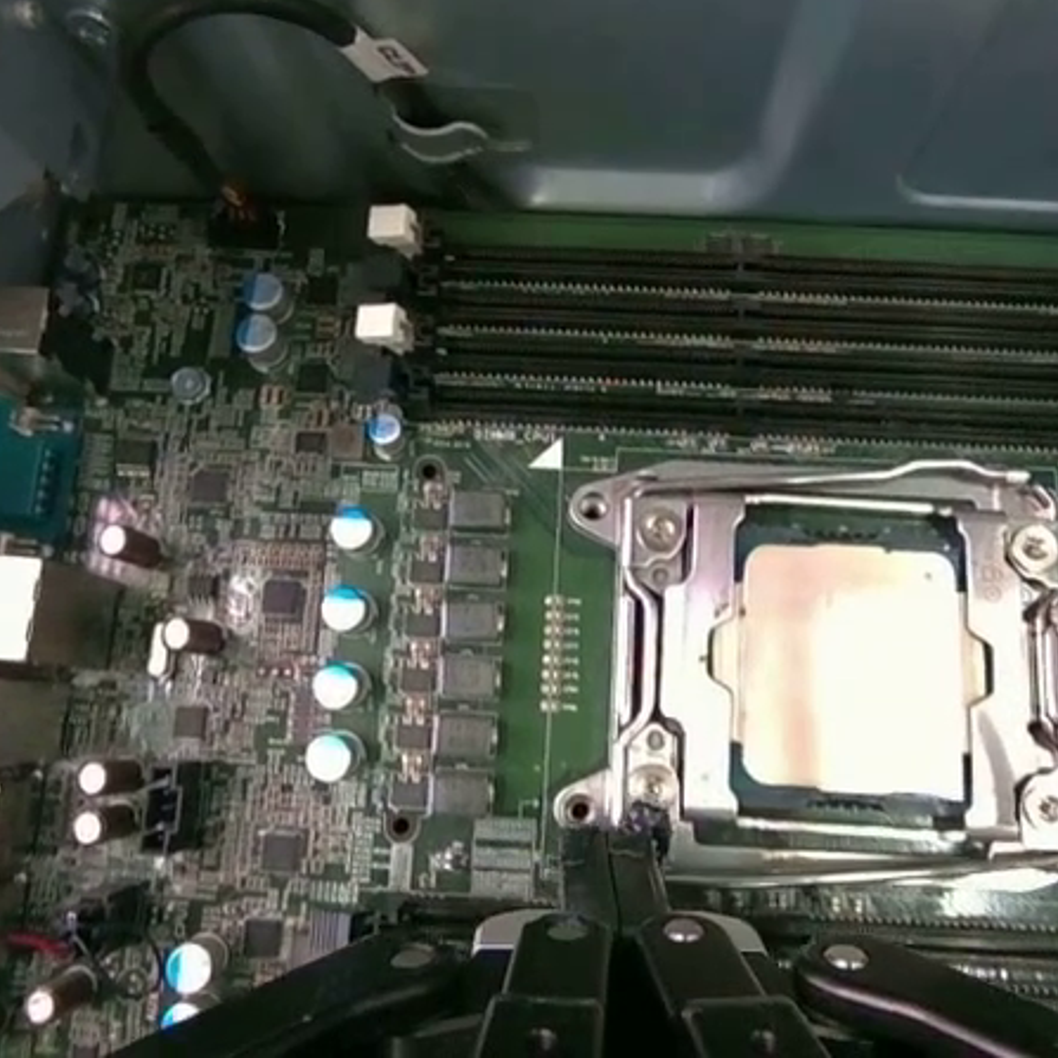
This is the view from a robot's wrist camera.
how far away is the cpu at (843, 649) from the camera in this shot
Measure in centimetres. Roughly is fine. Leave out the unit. 17
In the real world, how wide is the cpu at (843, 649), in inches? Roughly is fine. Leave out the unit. 2
